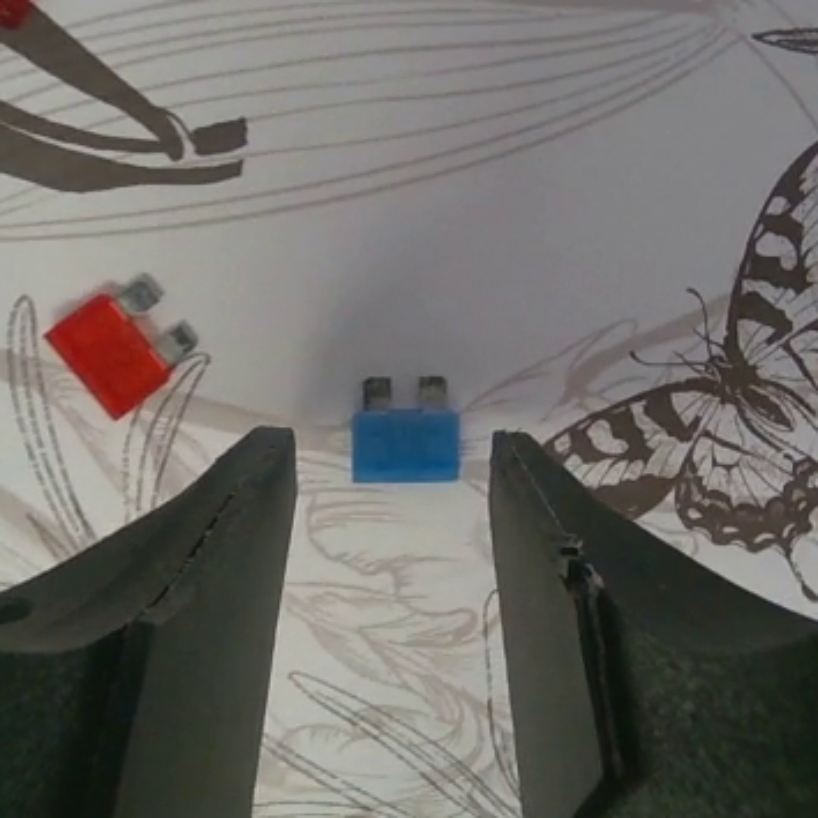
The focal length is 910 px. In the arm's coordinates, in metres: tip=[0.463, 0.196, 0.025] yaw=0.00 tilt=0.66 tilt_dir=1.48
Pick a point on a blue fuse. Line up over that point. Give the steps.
Blue fuse: at (410, 442)
Going straight down, the gripper lands at: (368, 430)
Error right in the image ≈ 0.007 m
Error up in the image ≈ -0.003 m
Image right, in the arm's axes = (cos(yaw), sin(yaw)) = (cos(0.00), sin(0.00)) = (1.000, 0.000)
Image up, in the arm's axes = (-sin(yaw), cos(yaw)) = (0.000, 1.000)
Move = error right × image right + error up × image up = 0.007 × (1.000, 0.000) + (-0.003) × (0.000, 1.000) = (0.007, -0.003) m
New position = tip + move = (0.463, 0.196) + (0.007, -0.003) = (0.470, 0.193) m
Length of the move = √(0.007² + (-0.003)²) = 0.008 m
Lined up already (within 0.02 m)? 0.008 < 0.02, so yes
